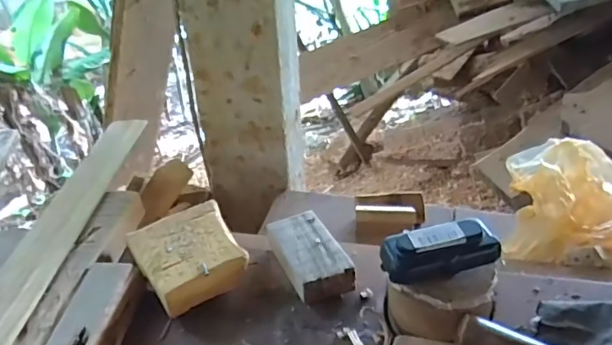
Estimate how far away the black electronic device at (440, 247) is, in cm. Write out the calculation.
Endpoints: (380, 264), (499, 240)
Physical size ≈ 11.3 cm
Size in pixels = sqrt((499 - 380)^2 + (264 - 240)^2) = 121 px
Focal length ≈ 490 px
Distance = focal length * physical size / size in pixels = 490 * 11.3 / 121 = 45.8 cm
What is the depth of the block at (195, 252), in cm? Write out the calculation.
Endpoints: (145, 277), (232, 234)
Physical size ≈ 11.2 cm
Size in pixels = sqrt((232 - 145)^2 + (277 - 234)^2) = 97 px
Distance = focal length * physical size / size in pixels = 490 * 11.2 / 97 = 56.6 cm
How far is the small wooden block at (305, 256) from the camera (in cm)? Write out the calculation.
Endpoints: (289, 216), (335, 296)
Physical size ≈ 10.6 cm
Size in pixels = sqrt((335 - 289)^2 + (296 - 216)^2) = 92 px
Distance = focal length * physical size / size in pixels = 490 * 10.6 / 92 = 56.5 cm
